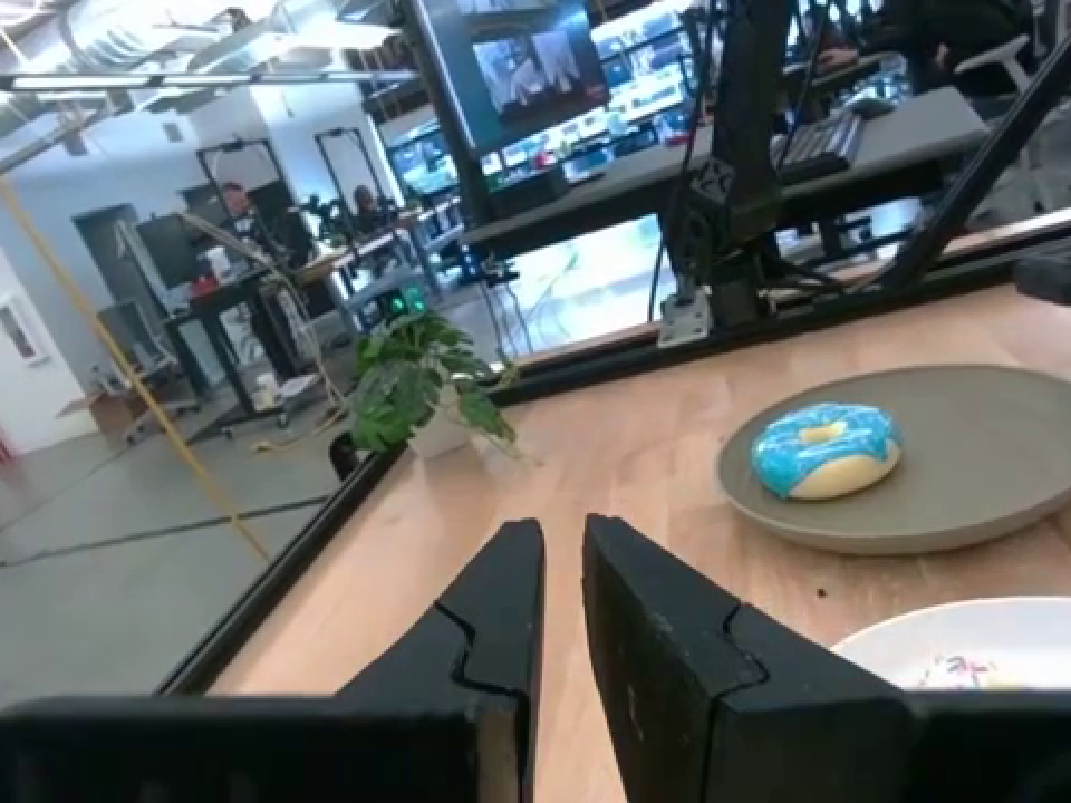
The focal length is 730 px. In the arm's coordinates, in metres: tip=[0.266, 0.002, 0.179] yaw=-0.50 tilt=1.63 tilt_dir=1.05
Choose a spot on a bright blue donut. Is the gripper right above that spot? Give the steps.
Bright blue donut: at (786, 458)
Spot straight below the gripper: below the picture
Offset right in the picture ≈ 0.123 m
Offset up in the picture ≈ 0.292 m
Picture right, in the arm's axes = (cos(yaw), sin(yaw)) = (cos(-0.50), sin(-0.50)) = (0.878, -0.479)
Picture up, in the arm's axes = (-sin(yaw), cos(yaw)) = (0.479, 0.878)
Move = offset right * picture right + offset up * picture up = 0.123 * (0.878, -0.479) + 0.292 * (0.479, 0.878) = (0.248, 0.197) m
New position = tip + move = (0.266, 0.002) + (0.248, 0.197) = (0.514, 0.199) m
Distance to move = sqrt(0.248^2 + 0.197^2) = 0.317 m
Lined up (within 0.02 m)? 0.317 >= 0.02, so no
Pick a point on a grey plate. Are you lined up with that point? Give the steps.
Grey plate: at (1005, 431)
Spot straight below the gripper: below the picture
Offset right in the picture ≈ 0.241 m
Offset up in the picture ≈ 0.282 m
Picture right, in the arm's axes = (cos(yaw), sin(yaw)) = (cos(-0.50), sin(-0.50)) = (0.878, -0.479)
Picture up, in the arm's axes = (-sin(yaw), cos(yaw)) = (0.479, 0.878)
Move = offset right * picture right + offset up * picture up = 0.241 * (0.878, -0.479) + 0.282 * (0.479, 0.878) = (0.347, 0.132) m
New position = tip + move = (0.266, 0.002) + (0.347, 0.132) = (0.613, 0.134) m
Distance to move = sqrt(0.347^2 + 0.132^2) = 0.371 m
Lined up (within 0.02 m)? 0.371 >= 0.02, so no
